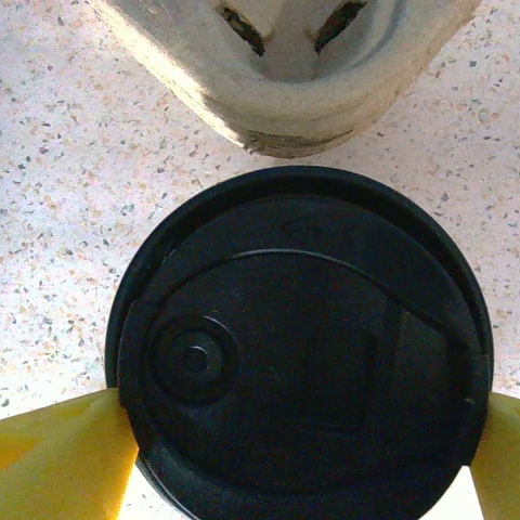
The black lid located at (299,347) sits 2 cm from the gripper's fingertips.
